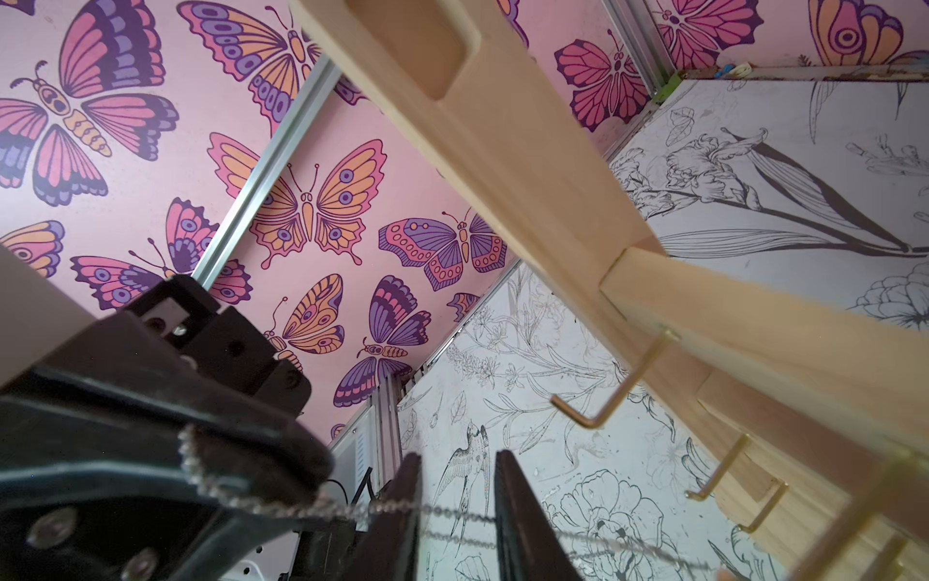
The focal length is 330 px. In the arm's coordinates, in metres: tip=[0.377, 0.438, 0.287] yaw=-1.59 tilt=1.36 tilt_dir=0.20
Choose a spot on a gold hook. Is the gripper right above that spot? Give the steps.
Gold hook: pixel (743, 440)
Going straight down, the gripper lands at: (738, 579)
Error right in the picture ≈ 0.060 m
Error up in the picture ≈ 0.021 m
Picture right, in the arm's axes = (cos(yaw), sin(yaw)) = (cos(-1.59), sin(-1.59)) = (-0.019, -1.000)
Picture up, in the arm's axes = (-sin(yaw), cos(yaw)) = (1.000, -0.019)
Move = error right * picture right + error up * picture up = 0.060 * (-0.019, -1.000) + 0.021 * (1.000, -0.019) = (0.020, -0.060) m
Target = tip + move = (0.377, 0.438) + (0.020, -0.060) = (0.397, 0.378) m
Length of the move = sqrt(0.020^2 + (-0.060)^2) = 0.063 m
Lined up (within 0.02 m)? 0.063 >= 0.02, so no
